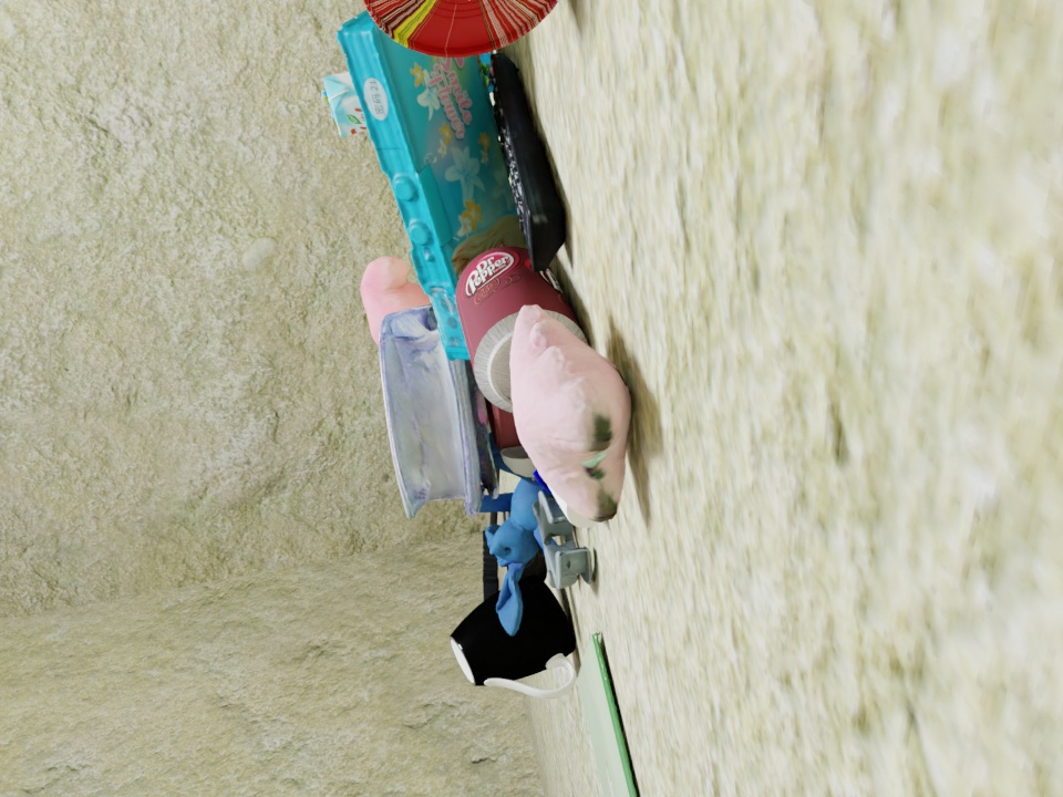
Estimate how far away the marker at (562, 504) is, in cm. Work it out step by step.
Opposite edges: (532, 474), (589, 527)
Physical size parallel to the image plane ~ 5.1 cm
Size in the image = sqrt((589 - 532)**2 + (527 - 474)**2) = 78 px
Focal length ~ 1020 px
Distance = focal length * physical size / size in the image = 1020 * 5.1 / 78 = 66.7 cm
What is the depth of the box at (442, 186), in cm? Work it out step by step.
Opposite edges: (357, 15), (468, 357)
Physical size parallel to the image plane ~ 23.9 cm
Size in the image = sqrt((468 - 357)**2 + (357 - 15)**2) = 360 px
Distance = focal length * physical size / size in the image = 1020 * 23.9 / 360 = 67.7 cm
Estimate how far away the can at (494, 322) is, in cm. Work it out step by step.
Opposite edges: (495, 247), (582, 341)
Physical size parallel to the image plane ~ 7.4 cm
Size in the image = sqrt((582 - 495)**2 + (341 - 247)**2) = 128 px
Distance = focal length * physical size / size in the image = 1020 * 7.4 / 128 = 59.0 cm
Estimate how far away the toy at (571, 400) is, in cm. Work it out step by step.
Opposite edges: (569, 329), (569, 518)
Physical size parallel to the image plane ~ 8.6 cm
Size in the image = 518 - 329 = 189 px
Distance = focal length * physical size / size in the image = 1020 * 8.6 / 189 = 46.4 cm
